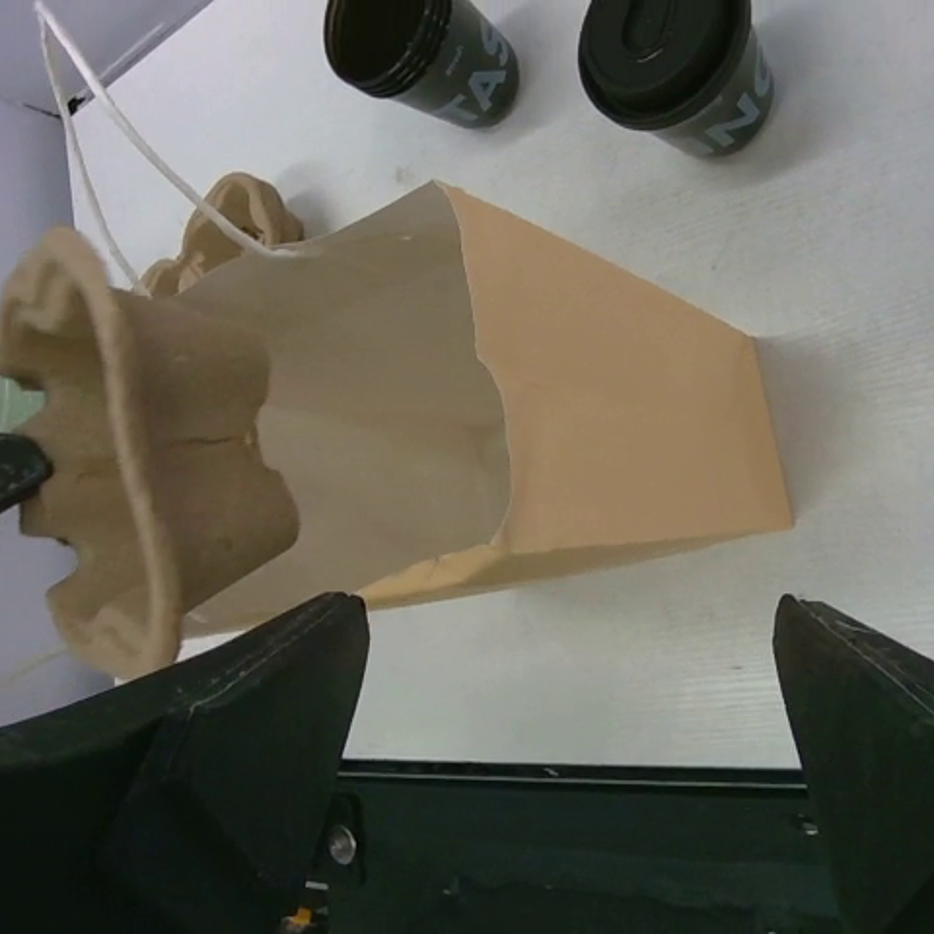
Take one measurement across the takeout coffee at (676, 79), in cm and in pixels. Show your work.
Physical span ≈ 10.2 cm
Edges: (580, 79), (771, 79)
Span in pixels = 771 - 580 = 191 px
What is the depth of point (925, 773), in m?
0.079
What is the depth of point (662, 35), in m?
0.356
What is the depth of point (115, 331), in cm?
15.0
